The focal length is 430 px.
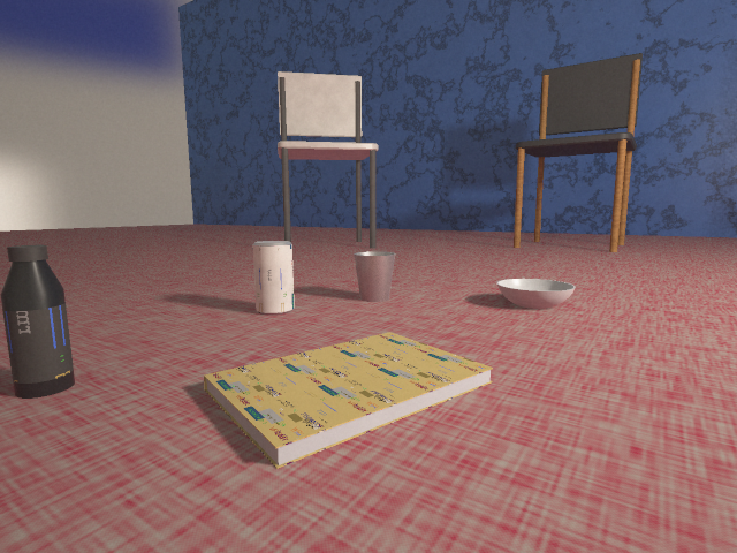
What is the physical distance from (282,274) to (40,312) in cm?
35.6

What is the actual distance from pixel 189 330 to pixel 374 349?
309mm

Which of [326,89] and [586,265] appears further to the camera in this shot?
[326,89]

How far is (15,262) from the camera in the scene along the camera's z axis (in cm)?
39.8

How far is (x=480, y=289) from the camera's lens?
936 millimetres

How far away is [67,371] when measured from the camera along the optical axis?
1.402 ft

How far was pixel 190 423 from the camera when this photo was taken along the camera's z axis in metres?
0.358

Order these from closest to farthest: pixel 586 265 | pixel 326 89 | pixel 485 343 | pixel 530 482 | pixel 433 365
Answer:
pixel 530 482 → pixel 433 365 → pixel 485 343 → pixel 586 265 → pixel 326 89

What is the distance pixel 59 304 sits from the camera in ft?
1.368

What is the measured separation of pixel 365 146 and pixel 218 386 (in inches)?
63.16

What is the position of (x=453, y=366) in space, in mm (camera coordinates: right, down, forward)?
(87, 93, 438)

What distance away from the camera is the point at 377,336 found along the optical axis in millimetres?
542

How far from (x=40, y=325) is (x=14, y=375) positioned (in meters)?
0.055

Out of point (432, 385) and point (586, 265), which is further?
point (586, 265)

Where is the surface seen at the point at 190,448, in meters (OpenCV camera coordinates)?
(-0.134, 0.129, 0.320)

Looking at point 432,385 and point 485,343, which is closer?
point 432,385

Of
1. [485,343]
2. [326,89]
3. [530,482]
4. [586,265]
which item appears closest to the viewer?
[530,482]

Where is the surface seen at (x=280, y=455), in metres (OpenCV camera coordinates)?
(-0.061, 0.125, 0.297)

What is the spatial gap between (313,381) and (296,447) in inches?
3.97

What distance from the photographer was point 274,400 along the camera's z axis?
364 mm

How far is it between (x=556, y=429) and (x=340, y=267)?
3.255 feet

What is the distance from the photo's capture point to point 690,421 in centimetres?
35.7

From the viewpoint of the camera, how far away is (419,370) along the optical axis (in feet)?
1.409
